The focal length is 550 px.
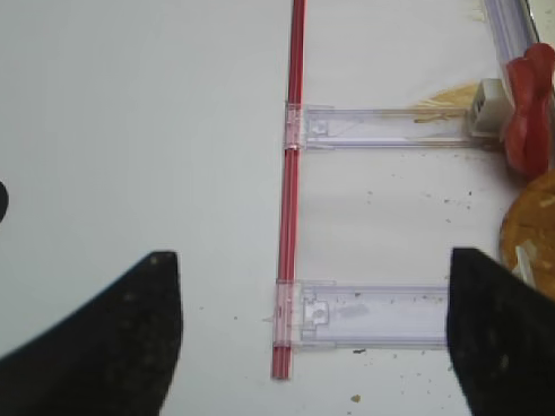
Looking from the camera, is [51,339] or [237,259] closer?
[51,339]

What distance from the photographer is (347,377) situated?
32.0cm

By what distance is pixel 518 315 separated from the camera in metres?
0.086

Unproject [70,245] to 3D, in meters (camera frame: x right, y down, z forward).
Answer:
(-0.135, 0.024, 0.376)

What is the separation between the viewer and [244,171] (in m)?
0.392

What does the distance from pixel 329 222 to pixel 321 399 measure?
10.9 centimetres

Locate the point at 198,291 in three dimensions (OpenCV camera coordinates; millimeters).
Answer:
(-49, 51, 353)

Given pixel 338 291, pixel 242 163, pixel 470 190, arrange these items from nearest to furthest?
pixel 338 291 → pixel 470 190 → pixel 242 163

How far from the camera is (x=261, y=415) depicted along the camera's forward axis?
1.034 ft

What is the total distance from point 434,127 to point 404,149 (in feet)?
0.102

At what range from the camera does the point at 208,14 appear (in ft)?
1.555

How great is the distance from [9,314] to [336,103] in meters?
0.258

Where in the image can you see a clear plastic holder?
[389, 124]

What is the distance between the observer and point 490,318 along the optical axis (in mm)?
96

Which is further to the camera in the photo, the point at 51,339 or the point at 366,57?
the point at 366,57

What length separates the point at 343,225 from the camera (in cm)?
36.5

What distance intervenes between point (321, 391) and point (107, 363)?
0.819 feet

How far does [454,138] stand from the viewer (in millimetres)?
390
